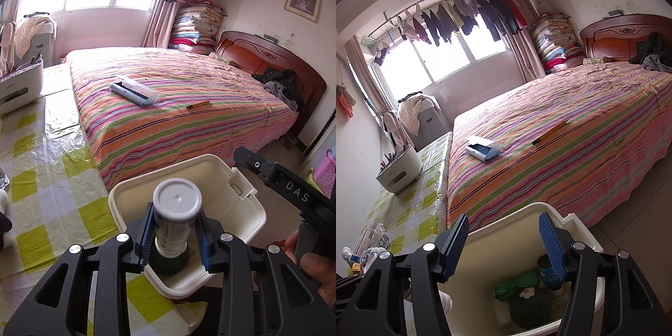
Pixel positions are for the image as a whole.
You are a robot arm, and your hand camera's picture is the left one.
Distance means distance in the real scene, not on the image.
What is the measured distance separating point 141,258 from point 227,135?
584 mm

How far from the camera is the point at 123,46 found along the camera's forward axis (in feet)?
6.725

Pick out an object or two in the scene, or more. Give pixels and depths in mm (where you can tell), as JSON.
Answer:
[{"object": "white desk organiser", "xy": [16, 88]}, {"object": "striped bed", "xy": [172, 108], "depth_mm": 401}, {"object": "open cream bin", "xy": [247, 207], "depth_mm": 261}, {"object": "checked yellow tablecloth", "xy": [51, 186], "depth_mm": 194}, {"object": "white-capped bottle", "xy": [176, 215], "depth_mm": 86}, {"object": "grey-blue case", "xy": [132, 93], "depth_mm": 379}]

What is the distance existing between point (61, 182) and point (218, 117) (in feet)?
1.528

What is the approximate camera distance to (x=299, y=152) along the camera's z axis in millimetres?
1459

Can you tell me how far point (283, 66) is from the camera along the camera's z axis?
49.98 inches

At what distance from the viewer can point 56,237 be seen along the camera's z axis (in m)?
0.150

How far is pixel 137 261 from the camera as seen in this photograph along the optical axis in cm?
6.5

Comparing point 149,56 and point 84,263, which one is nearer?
point 84,263

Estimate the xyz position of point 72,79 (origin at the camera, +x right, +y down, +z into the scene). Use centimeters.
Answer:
(-40.9, -37.9, 51.2)

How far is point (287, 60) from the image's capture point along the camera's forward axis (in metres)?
1.197

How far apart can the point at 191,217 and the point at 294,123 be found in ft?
6.315

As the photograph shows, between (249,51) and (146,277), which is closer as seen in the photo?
(146,277)

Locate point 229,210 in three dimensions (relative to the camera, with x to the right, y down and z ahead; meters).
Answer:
(0.124, 0.087, 0.298)

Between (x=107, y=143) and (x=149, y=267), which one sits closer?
(x=149, y=267)

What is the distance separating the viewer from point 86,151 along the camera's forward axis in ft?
0.831

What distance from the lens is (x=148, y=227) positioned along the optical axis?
0.090m

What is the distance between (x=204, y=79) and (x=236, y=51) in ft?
5.688
